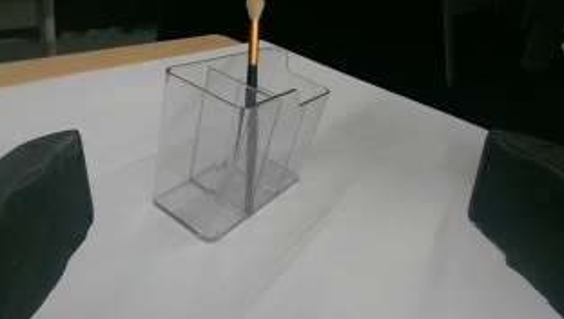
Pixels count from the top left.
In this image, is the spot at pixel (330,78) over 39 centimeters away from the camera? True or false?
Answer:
True.
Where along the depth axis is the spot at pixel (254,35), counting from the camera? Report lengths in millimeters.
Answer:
298 millimeters.
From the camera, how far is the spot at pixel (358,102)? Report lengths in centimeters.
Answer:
58.1 centimeters.
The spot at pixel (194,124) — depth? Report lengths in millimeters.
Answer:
232 millimeters.
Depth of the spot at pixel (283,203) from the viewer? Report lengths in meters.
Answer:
0.323 meters.
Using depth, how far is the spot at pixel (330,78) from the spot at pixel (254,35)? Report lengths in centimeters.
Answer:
36.4 centimeters.
